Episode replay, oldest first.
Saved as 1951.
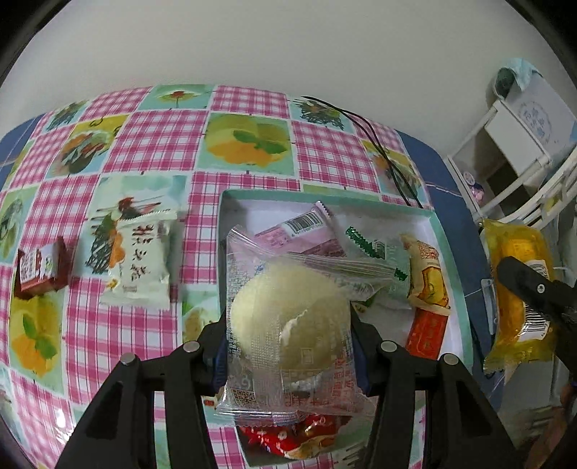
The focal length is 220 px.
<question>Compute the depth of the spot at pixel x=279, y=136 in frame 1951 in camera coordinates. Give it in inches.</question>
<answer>around 10.6 in</answer>
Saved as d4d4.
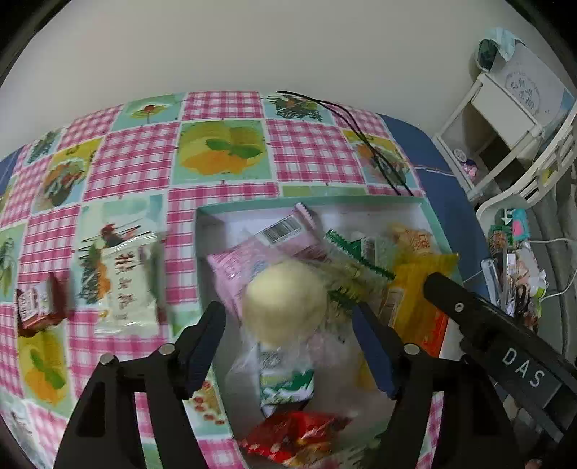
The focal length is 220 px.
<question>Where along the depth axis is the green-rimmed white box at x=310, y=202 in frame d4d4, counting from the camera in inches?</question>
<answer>around 8.4 in</answer>
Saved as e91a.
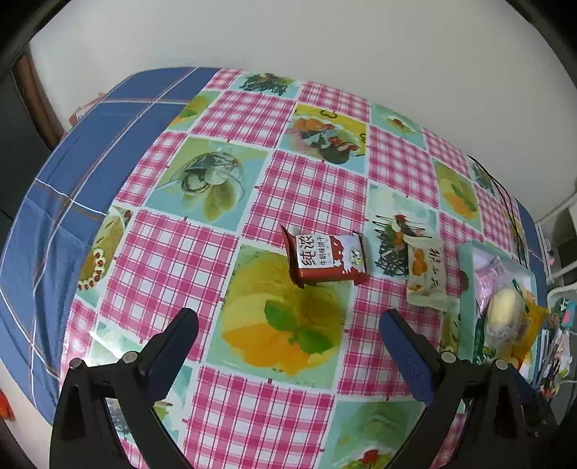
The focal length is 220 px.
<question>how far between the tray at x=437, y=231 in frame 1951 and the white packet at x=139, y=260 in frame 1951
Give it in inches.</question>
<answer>around 14.0 in</answer>
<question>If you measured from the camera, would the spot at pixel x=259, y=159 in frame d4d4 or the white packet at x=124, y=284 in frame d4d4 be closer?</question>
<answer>the white packet at x=124, y=284 in frame d4d4</answer>
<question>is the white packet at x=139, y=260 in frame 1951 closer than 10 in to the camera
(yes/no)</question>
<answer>yes</answer>
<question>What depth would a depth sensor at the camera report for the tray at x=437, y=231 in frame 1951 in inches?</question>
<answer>around 10.4 in</answer>
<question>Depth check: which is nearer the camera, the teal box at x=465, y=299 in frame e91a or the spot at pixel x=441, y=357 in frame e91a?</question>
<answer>the spot at pixel x=441, y=357 in frame e91a</answer>
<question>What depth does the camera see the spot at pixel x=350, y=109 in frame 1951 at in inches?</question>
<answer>around 14.8 in</answer>
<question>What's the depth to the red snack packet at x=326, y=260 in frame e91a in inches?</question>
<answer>around 7.3 in</answer>
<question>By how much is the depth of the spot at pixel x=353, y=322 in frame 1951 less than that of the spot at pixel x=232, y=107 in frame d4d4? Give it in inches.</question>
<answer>7.2 in</answer>
